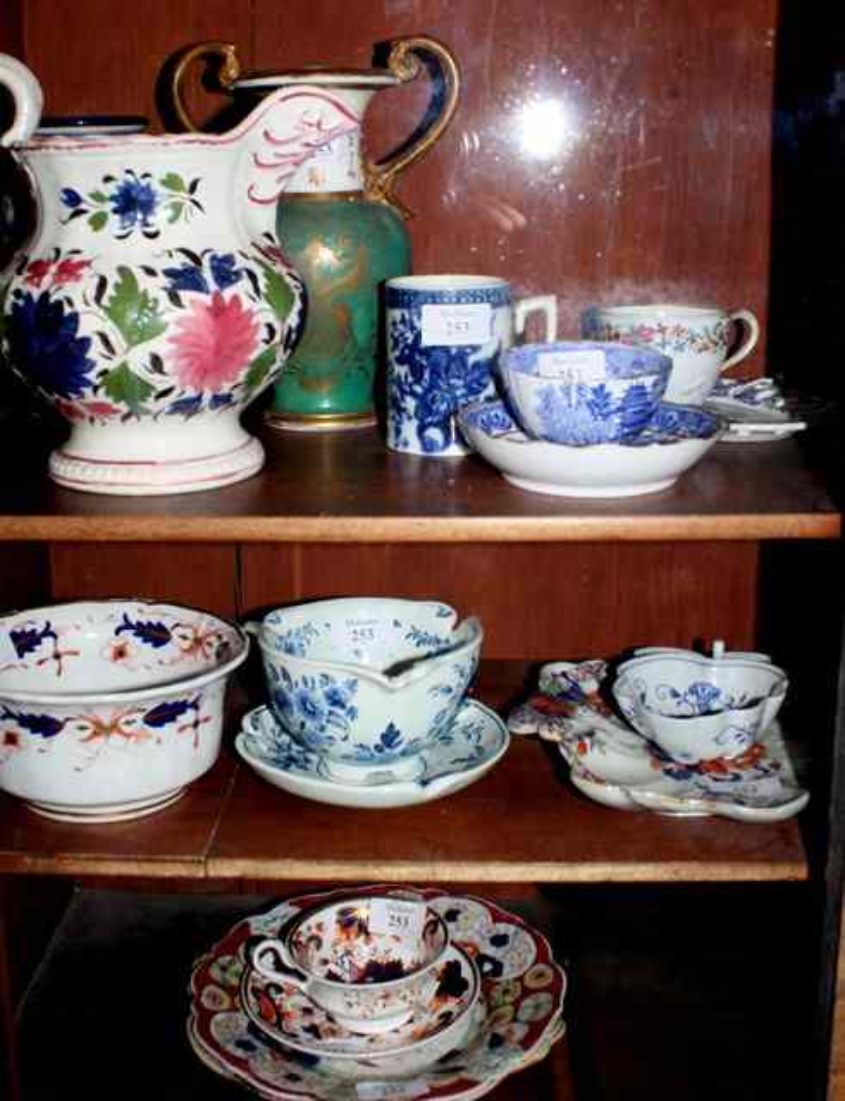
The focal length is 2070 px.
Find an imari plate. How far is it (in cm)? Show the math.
Location: (446, 1079)
Opposite edges: (188, 1034), (563, 996)
Span in the image = sqrt((563 - 188)^2 + (1034 - 996)^2) = 377 px
Physical span ≈ 22.8 cm
Distance = focal length * physical span / span in the image = 2070 * 22.8 / 377 = 125.2 cm
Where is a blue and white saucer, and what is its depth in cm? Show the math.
Location: (376, 787)
Opposite edges: (248, 762), (503, 752)
Span in the image = sqrt((503 - 248)^2 + (762 - 752)^2) = 255 px
Physical span ≈ 14.8 cm
Distance = focal length * physical span / span in the image = 2070 * 14.8 / 255 = 120.1 cm
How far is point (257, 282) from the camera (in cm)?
107.5
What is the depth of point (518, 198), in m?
1.281
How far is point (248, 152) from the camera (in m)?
1.072
